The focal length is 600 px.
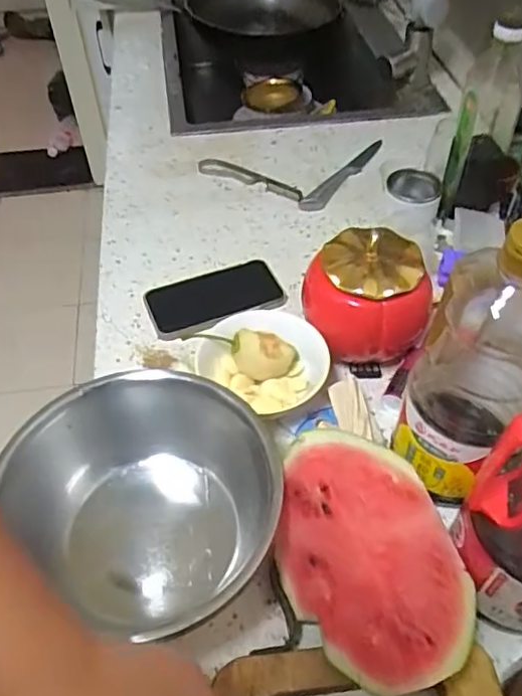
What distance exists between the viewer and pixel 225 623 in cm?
45.9

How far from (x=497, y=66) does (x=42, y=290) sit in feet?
5.768

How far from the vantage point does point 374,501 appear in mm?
418

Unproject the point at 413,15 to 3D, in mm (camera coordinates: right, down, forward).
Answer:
(237, -515, 919)

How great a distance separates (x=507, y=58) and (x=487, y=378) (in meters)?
0.357

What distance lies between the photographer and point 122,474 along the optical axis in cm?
54.0

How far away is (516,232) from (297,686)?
0.333 meters

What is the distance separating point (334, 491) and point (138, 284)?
0.390m

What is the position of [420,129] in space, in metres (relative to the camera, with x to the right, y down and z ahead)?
(0.242, -0.330, 0.896)

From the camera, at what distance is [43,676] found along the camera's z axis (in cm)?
27.5

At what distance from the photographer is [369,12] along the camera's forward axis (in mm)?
1146

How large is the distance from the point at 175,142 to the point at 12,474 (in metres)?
0.581

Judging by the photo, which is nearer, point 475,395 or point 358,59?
point 475,395

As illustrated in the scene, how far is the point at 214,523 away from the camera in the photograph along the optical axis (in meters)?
0.508

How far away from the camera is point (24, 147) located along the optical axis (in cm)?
227.5

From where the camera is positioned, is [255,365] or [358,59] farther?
[358,59]

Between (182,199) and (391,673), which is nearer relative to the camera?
(391,673)

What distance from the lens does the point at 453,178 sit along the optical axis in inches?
29.63

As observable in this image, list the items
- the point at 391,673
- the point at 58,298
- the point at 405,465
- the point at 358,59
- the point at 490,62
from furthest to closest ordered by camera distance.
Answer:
the point at 58,298 → the point at 358,59 → the point at 490,62 → the point at 405,465 → the point at 391,673

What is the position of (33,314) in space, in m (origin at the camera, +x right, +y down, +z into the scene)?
(-0.782, -0.116, 2.068)

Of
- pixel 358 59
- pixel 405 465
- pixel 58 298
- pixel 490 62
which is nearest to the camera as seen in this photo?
pixel 405 465

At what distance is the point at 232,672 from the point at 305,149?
0.697 m

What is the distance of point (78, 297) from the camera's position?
2.054 metres
